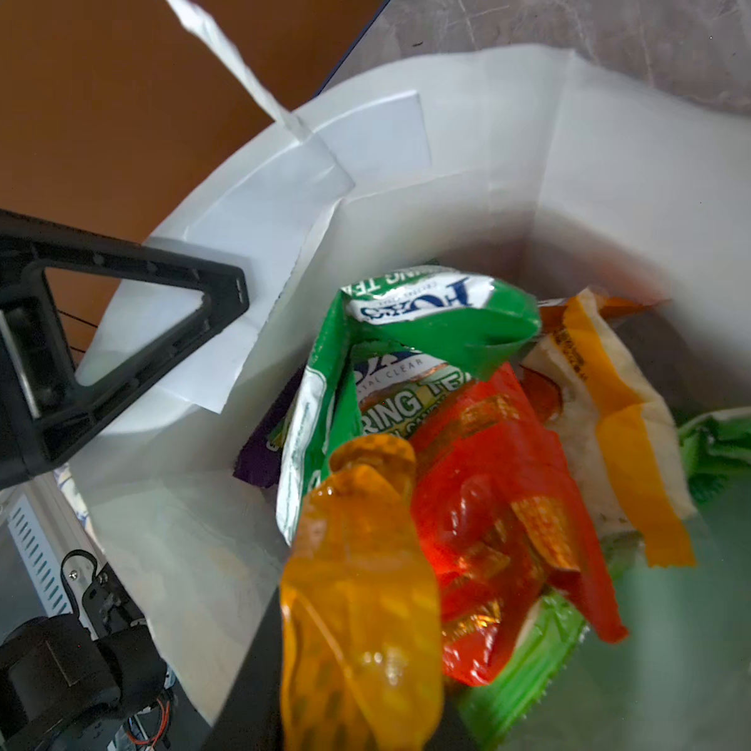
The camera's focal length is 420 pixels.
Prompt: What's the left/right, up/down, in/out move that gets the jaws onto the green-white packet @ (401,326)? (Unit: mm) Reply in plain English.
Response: 18mm right, 42mm up and 56mm forward.

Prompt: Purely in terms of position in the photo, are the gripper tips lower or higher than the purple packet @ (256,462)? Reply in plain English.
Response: The gripper tips are lower in the photo.

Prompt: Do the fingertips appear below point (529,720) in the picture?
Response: No.

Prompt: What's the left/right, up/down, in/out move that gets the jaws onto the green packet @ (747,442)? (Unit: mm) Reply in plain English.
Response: 121mm right, 13mm up and 42mm forward.

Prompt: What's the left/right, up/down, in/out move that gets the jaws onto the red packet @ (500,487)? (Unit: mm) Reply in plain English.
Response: 46mm right, 5mm up and 32mm forward.

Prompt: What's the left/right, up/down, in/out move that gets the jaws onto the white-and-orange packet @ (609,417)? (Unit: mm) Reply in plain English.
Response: 85mm right, 15mm up and 51mm forward.

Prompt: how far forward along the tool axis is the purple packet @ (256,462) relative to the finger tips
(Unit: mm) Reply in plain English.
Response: That'd be 116mm.

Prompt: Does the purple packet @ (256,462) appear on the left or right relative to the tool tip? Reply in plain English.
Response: Left.

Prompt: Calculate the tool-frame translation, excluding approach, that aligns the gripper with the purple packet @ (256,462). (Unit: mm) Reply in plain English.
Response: You'd move 46mm left and 54mm down.

